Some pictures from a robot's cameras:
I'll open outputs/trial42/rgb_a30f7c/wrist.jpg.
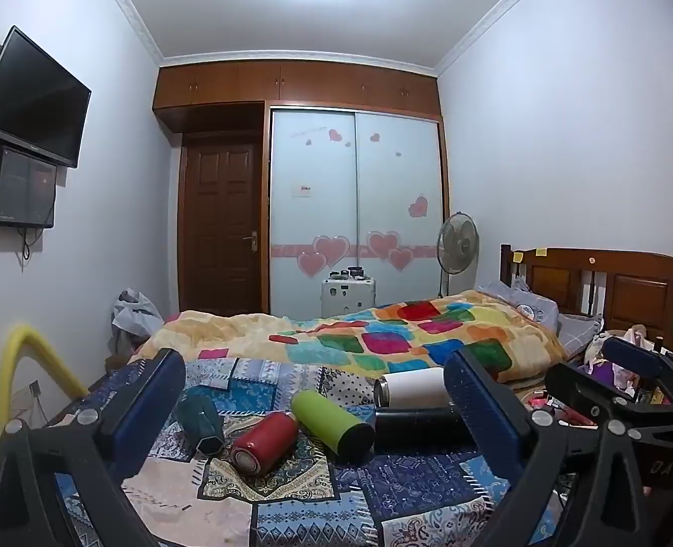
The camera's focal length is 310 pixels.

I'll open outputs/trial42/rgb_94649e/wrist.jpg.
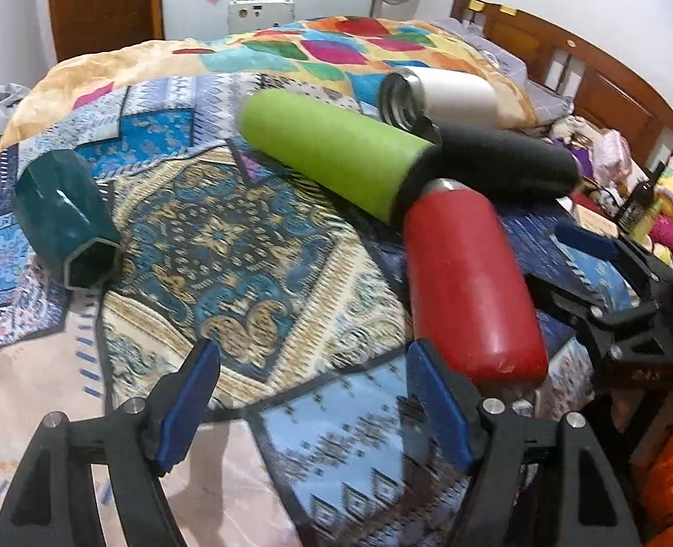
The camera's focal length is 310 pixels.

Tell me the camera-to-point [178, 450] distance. 6.5 cm.
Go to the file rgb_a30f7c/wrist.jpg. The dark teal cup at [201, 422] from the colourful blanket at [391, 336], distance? 80.5 cm.
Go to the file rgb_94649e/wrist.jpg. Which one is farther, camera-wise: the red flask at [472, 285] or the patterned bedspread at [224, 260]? The patterned bedspread.
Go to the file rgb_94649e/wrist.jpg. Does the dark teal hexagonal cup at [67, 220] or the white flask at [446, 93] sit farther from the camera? The white flask.
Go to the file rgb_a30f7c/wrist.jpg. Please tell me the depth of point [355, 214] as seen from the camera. 244.3 cm.
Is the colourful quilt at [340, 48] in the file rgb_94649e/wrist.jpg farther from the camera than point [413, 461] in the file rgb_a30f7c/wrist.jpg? Yes.
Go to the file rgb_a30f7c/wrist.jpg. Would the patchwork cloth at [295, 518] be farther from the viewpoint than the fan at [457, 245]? No.
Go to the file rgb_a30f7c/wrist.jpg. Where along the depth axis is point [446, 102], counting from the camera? 234.5 cm.
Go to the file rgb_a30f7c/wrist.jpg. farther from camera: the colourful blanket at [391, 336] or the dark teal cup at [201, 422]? The colourful blanket.
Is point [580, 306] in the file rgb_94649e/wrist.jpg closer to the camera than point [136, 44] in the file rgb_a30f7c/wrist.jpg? Yes.
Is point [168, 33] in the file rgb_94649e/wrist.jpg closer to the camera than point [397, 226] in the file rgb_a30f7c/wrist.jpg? Yes.
